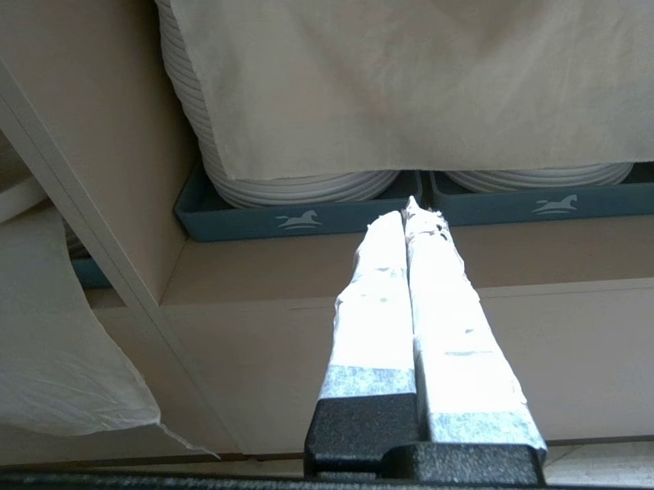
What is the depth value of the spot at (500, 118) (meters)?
0.356 meters

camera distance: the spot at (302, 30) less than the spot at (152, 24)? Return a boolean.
True

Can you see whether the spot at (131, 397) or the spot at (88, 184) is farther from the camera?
The spot at (131, 397)

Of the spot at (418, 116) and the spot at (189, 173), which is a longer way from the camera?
The spot at (189, 173)

